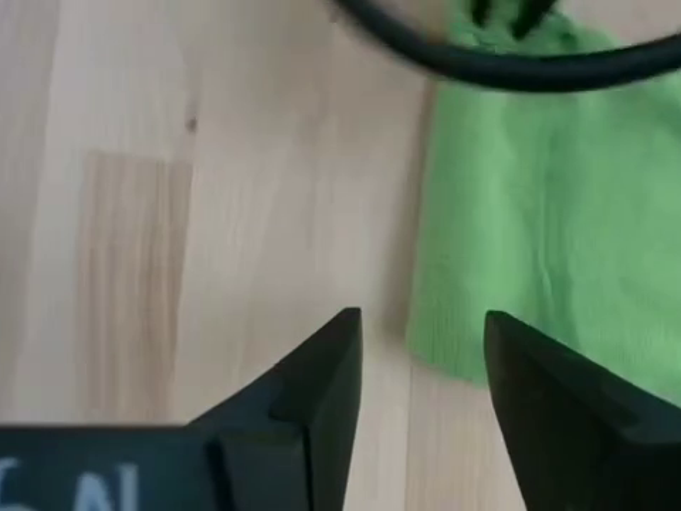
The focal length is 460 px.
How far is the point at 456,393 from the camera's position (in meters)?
0.20

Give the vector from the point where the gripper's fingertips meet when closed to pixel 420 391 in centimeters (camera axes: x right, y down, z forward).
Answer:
(1.4, 4.0, 9.0)

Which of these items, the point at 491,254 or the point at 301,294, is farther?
the point at 491,254

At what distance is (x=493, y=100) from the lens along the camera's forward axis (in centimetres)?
21.4

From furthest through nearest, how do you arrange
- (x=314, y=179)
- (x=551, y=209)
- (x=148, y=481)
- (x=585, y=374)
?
(x=551, y=209), (x=314, y=179), (x=585, y=374), (x=148, y=481)

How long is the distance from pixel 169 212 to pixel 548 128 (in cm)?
18.0

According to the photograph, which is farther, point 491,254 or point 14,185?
point 491,254

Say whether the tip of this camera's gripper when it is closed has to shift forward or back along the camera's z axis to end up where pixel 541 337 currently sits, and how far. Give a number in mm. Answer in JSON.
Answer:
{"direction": "back", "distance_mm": 24}

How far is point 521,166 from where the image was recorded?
21.8 cm

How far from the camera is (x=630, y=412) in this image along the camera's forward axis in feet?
0.19

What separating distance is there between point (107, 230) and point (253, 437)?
13.7 cm

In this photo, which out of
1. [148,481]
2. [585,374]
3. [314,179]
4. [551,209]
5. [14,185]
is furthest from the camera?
[551,209]

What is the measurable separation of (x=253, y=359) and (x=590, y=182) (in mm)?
186

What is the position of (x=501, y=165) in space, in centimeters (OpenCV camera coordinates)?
(7.7, -4.3, 21.4)

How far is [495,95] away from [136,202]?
0.16 m

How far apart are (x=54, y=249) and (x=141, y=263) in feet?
0.09

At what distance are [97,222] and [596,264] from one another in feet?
0.73

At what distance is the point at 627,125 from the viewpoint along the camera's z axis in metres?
0.24

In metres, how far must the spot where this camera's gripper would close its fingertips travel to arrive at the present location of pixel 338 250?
0.09

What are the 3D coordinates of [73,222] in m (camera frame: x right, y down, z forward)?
(-0.088, -0.011, 0.161)

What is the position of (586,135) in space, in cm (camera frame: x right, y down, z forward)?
(12.8, -6.3, 22.9)

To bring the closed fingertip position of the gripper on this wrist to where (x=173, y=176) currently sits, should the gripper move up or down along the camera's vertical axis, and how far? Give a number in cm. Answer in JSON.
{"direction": "up", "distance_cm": 4.7}

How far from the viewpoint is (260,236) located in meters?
0.18

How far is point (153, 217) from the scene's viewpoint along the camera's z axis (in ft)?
0.55

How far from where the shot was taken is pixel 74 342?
159 mm

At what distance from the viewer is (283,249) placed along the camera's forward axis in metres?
0.18

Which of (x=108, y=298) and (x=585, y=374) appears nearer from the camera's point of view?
(x=585, y=374)
